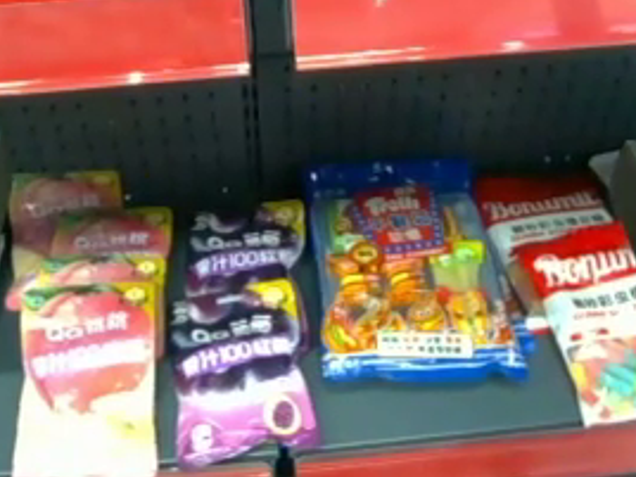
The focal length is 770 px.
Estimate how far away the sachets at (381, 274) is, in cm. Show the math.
Real span ≈ 15.4 cm
Edges: (319, 278), (494, 267)
Span in pixels = √((494 − 319)² + (278 − 267)²) = 175 px
Distance = focal length × real span / span in pixels = 770 × 15.4 / 175 = 67.8 cm
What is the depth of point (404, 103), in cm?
73.1
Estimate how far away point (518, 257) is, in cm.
67.3
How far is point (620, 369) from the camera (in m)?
0.612
